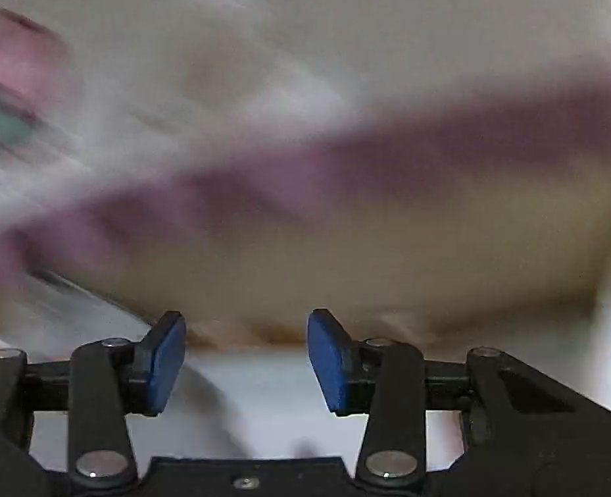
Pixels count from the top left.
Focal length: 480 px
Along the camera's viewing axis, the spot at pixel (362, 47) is 18 cm out.
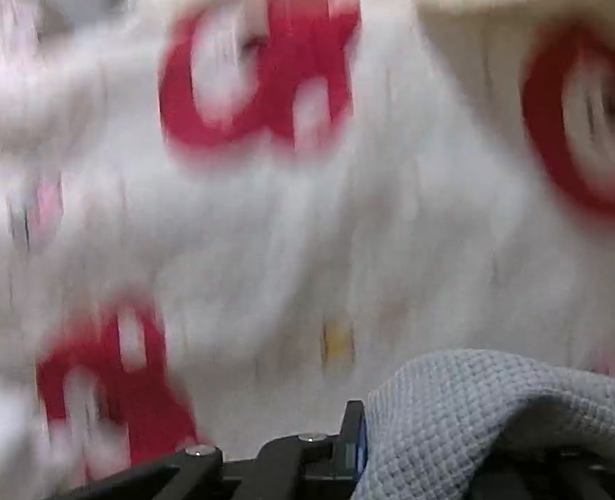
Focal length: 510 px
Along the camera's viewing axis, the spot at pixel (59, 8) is 191 cm out.
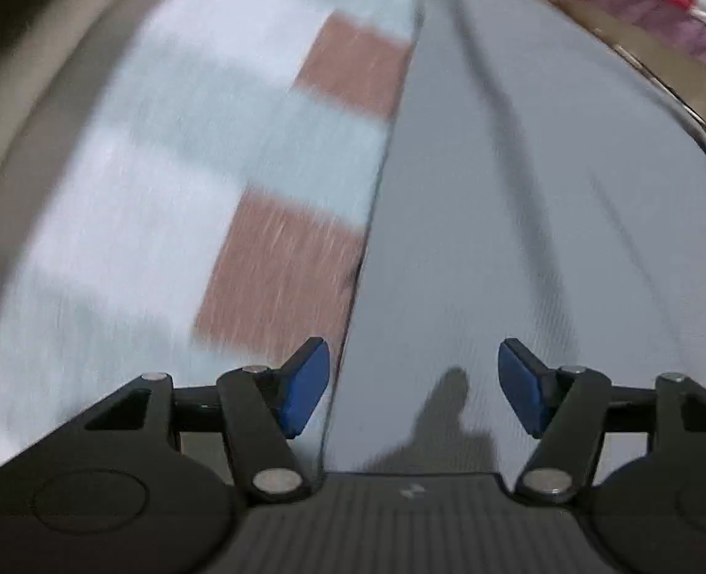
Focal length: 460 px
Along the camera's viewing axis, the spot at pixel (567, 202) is 27 cm out.
